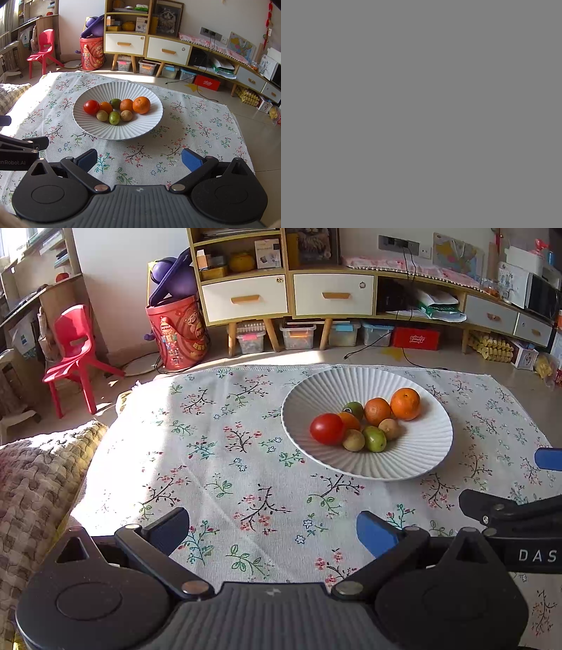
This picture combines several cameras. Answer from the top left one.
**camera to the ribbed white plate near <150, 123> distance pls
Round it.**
Somewhere near 27 cm.

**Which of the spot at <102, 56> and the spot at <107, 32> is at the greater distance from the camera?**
The spot at <102, 56>.

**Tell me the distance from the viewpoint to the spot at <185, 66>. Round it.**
106 cm.

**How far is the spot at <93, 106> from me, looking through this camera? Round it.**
Roughly 28 cm from the viewpoint.

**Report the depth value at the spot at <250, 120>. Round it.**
Depth: 99 cm.

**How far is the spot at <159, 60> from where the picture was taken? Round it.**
That's 108 cm.

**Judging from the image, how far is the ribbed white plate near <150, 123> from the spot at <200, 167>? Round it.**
20 cm

